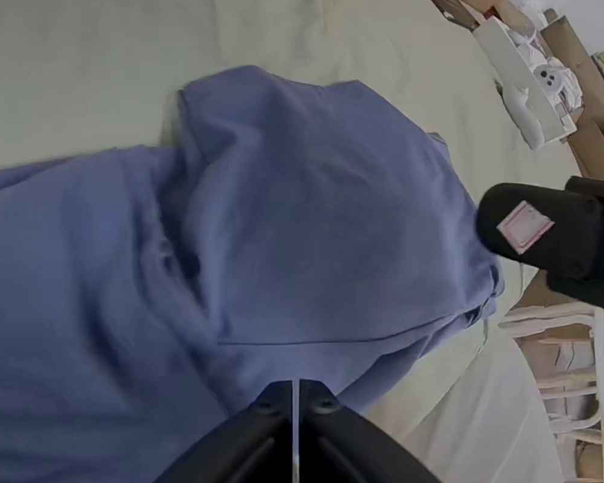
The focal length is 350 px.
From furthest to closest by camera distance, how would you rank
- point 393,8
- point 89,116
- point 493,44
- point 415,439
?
point 493,44 → point 393,8 → point 415,439 → point 89,116

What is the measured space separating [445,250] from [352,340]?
8.2 centimetres

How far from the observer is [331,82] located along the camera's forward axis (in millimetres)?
248

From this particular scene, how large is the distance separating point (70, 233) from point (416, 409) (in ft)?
0.715

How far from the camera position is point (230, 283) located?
142 millimetres

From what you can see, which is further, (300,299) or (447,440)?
(447,440)

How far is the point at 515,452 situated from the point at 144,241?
0.301 meters

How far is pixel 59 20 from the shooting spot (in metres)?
0.145

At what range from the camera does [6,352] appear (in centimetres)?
9.4

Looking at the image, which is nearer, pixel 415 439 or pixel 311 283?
pixel 311 283

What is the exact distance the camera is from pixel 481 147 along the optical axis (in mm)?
367

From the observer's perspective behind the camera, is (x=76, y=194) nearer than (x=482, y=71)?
Yes

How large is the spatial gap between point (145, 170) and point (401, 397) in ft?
0.633

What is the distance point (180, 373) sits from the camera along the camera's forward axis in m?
0.127

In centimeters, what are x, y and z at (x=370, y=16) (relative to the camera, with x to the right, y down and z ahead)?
(7.9, -25.7, 33.6)

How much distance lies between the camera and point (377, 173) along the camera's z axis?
7.35 inches

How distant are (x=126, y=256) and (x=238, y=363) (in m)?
0.063

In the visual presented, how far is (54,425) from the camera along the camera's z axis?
97 millimetres

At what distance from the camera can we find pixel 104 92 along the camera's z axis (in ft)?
0.495

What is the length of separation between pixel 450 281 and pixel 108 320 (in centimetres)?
17.5

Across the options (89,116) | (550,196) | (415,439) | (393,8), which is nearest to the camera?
(550,196)

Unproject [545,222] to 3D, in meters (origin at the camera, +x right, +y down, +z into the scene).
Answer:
(0.105, -0.008, 0.125)

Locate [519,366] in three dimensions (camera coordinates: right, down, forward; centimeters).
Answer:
(19.7, 11.3, 26.1)
